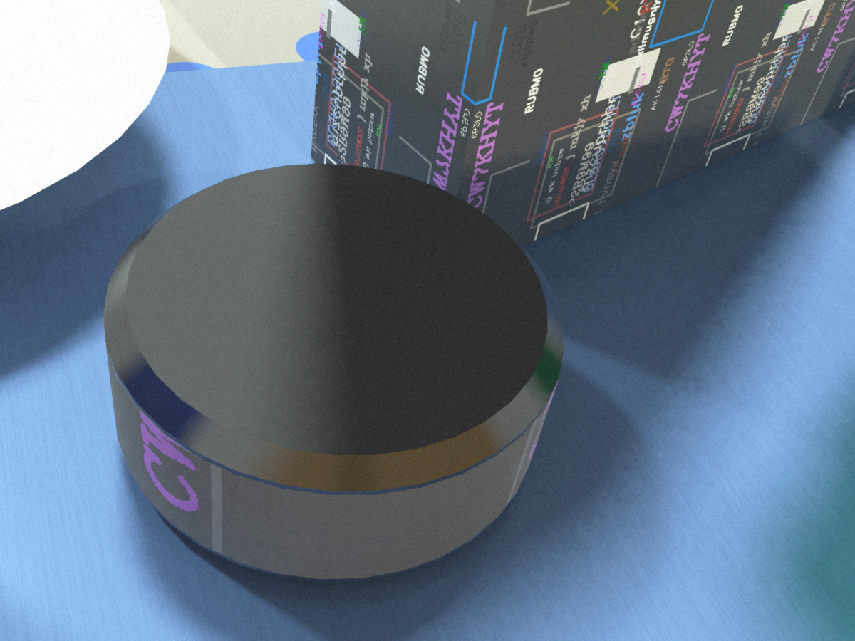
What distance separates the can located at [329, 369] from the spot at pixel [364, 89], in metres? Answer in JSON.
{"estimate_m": 0.092}
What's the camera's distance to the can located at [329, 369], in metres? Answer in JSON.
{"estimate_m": 0.170}
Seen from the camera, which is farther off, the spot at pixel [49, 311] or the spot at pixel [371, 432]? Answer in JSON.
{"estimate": "spot at pixel [49, 311]"}
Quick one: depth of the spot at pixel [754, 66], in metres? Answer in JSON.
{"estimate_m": 0.273}
